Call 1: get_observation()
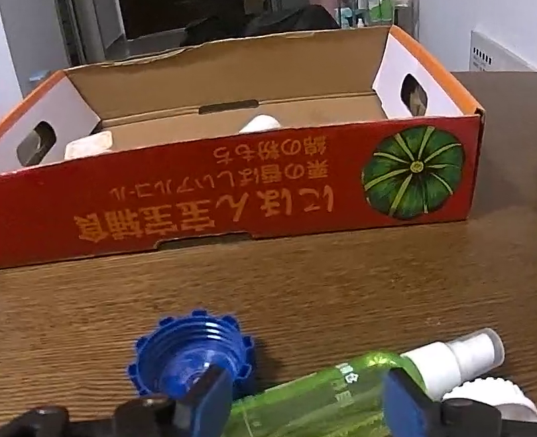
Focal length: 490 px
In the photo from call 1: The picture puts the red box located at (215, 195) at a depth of 27 cm.
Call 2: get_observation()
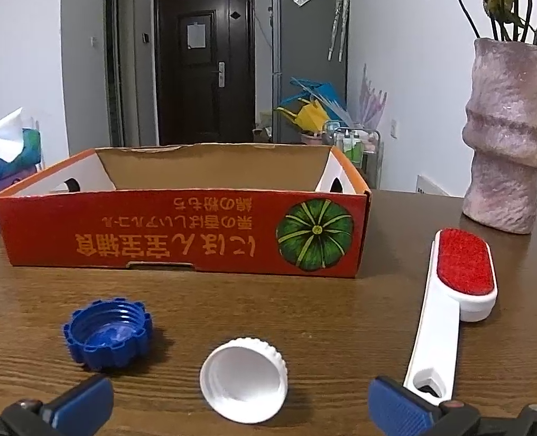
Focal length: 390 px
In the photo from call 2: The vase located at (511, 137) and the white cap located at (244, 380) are 42 cm apart.
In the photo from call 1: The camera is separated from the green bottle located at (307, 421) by 16 cm.
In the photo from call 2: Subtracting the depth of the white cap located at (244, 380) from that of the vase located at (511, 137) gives 23 cm.
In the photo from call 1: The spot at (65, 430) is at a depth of 8 cm.
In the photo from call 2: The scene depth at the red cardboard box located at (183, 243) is 31 cm.
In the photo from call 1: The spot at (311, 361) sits 21 cm from the camera.
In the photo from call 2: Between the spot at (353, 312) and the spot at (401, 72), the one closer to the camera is the spot at (353, 312).
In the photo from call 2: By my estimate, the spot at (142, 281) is 30 cm from the camera.
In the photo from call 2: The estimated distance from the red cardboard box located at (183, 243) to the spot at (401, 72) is 164 cm.
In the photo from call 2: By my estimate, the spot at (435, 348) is 20 cm from the camera.
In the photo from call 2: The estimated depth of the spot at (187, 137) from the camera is 467 cm.
